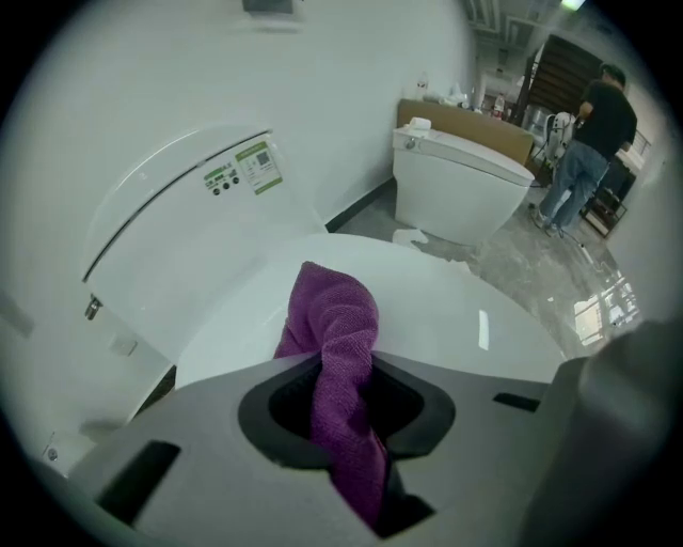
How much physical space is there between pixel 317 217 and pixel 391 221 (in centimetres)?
76.0

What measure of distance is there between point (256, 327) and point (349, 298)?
0.506ft

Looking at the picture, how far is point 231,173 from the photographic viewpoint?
192 millimetres

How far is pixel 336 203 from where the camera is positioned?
2.730ft

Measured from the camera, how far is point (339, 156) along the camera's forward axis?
67.3 cm

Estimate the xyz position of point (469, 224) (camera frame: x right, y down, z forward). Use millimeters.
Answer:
(669, -252, 693)

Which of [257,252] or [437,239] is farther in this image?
[437,239]

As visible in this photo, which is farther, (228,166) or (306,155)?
(306,155)

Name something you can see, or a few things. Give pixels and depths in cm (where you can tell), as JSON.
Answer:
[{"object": "toilet lid", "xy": [469, 311]}, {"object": "person", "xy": [599, 140]}, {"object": "twisted purple cloth", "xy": [338, 352], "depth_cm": 9.1}]

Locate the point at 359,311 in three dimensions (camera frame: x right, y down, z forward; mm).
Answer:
(13, 26, 108)

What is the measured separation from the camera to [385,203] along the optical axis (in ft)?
3.47

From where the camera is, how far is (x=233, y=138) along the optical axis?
0.17m

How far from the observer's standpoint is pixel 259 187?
230 mm

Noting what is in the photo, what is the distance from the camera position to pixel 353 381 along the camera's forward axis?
0.269 feet

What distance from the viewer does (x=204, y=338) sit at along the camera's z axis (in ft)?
0.64

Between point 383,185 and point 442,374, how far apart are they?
1.25 metres

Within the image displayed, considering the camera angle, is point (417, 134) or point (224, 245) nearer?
point (224, 245)

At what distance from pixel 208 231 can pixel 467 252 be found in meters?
1.07
